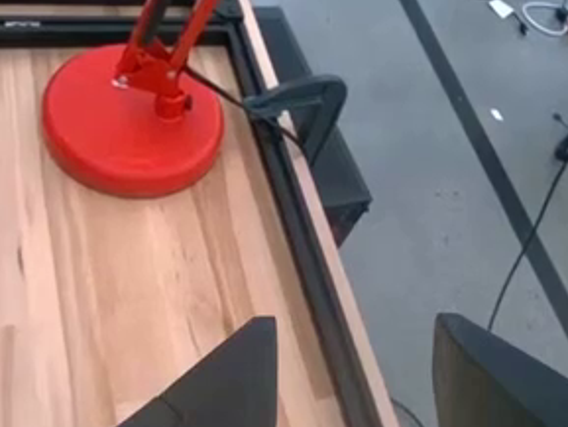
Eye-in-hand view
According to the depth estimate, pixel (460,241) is 168cm from the camera.
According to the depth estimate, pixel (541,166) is 191cm from the camera.
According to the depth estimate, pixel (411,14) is 214cm from the camera.
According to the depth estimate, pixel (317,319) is 49cm from the camera.
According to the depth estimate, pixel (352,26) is 203cm from the camera.
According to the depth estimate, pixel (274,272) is 51cm from the camera.
